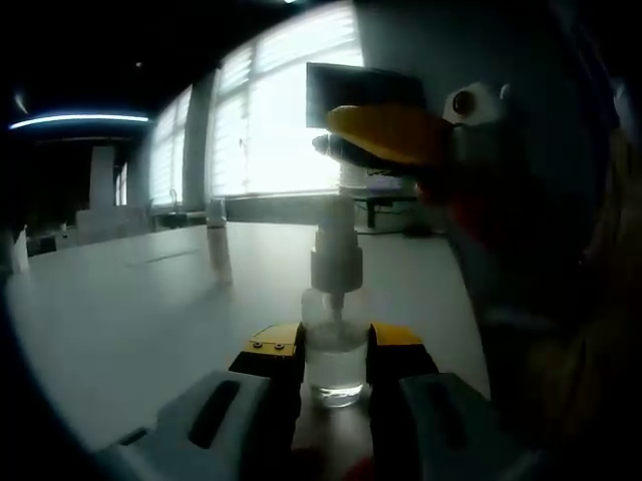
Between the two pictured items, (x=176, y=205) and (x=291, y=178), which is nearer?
(x=291, y=178)

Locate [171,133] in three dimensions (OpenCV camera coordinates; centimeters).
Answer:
(-256.8, -162.0, 254.1)

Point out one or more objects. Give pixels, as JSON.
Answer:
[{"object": "clear cover", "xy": [352, 178]}, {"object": "white table", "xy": [130, 321]}, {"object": "clear pump bottle", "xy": [334, 363]}]

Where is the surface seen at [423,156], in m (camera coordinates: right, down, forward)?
(0.048, -0.038, 0.096)

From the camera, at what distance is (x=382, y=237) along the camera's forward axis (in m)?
0.615

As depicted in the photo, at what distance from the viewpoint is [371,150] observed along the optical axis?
0.098 m

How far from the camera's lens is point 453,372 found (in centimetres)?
10.1

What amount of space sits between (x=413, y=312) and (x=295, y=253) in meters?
0.319

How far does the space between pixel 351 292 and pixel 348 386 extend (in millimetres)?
55

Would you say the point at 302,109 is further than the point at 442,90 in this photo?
Yes

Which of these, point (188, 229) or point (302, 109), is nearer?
point (188, 229)

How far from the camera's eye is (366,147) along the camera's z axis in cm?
9.7

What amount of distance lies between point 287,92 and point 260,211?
1.033m

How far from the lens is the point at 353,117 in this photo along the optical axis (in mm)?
87

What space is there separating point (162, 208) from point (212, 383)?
3394 millimetres

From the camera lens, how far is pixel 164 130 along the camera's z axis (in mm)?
2696

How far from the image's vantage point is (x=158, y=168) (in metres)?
2.792

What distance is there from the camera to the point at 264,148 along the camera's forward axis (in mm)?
1631
